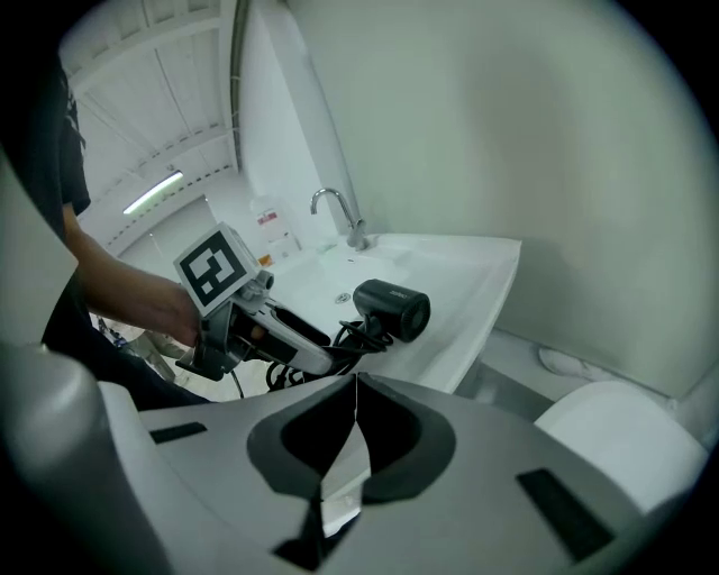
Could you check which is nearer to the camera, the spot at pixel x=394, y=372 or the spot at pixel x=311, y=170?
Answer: spot at pixel x=394, y=372
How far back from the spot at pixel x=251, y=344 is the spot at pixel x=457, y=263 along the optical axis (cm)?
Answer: 22.9
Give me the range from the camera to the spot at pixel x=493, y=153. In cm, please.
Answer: 28.5
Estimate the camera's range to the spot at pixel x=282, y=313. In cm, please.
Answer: 21.2
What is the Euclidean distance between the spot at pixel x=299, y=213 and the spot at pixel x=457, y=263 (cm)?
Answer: 112.8
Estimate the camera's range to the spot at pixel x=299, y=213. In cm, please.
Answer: 114.1
